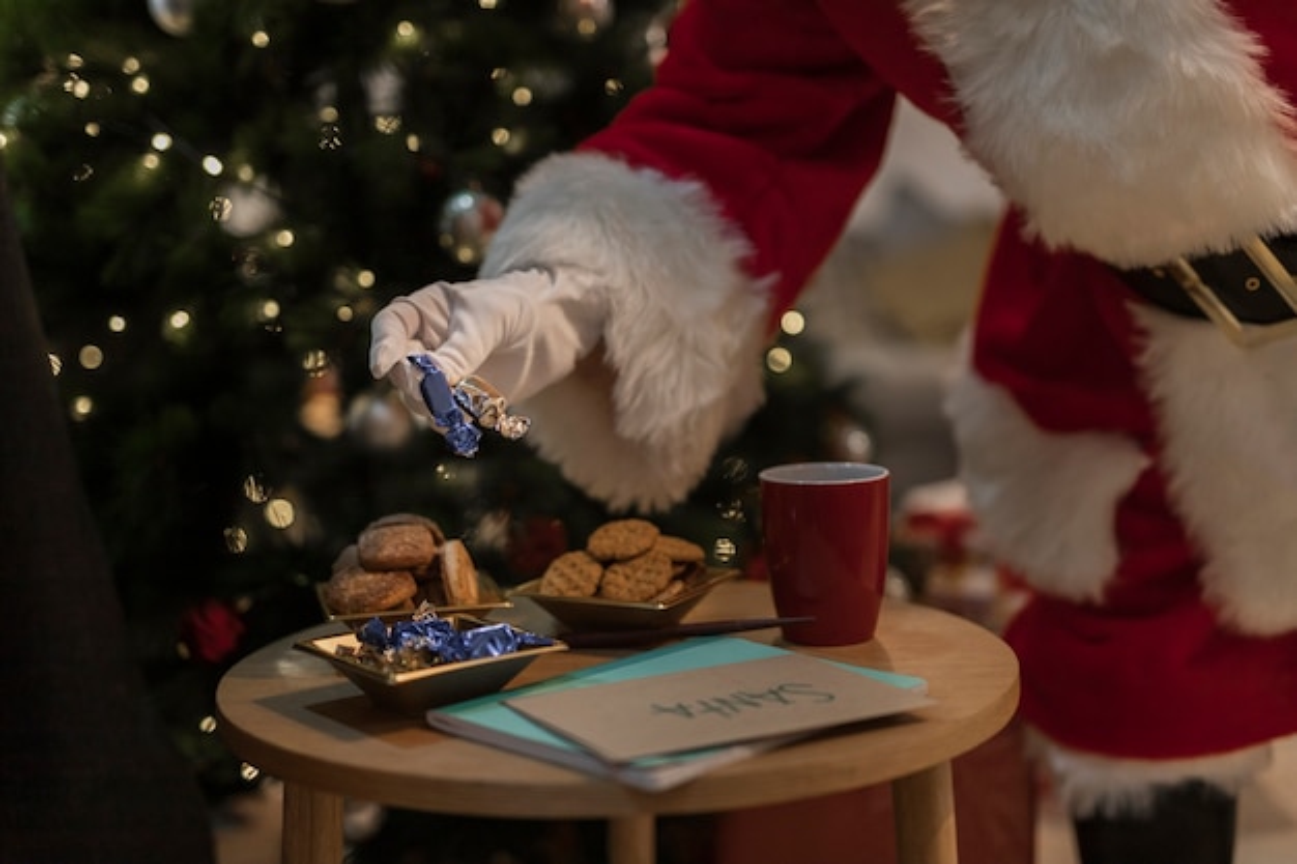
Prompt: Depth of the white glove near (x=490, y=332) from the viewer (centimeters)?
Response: 138.4

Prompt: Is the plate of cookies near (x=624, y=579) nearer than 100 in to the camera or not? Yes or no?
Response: Yes

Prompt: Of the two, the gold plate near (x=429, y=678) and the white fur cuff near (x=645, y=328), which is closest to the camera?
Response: gold plate

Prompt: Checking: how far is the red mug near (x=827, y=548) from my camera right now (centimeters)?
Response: 138.2

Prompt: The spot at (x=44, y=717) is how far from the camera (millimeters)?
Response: 1297

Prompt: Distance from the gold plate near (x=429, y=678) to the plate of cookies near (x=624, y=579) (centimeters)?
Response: 19.5

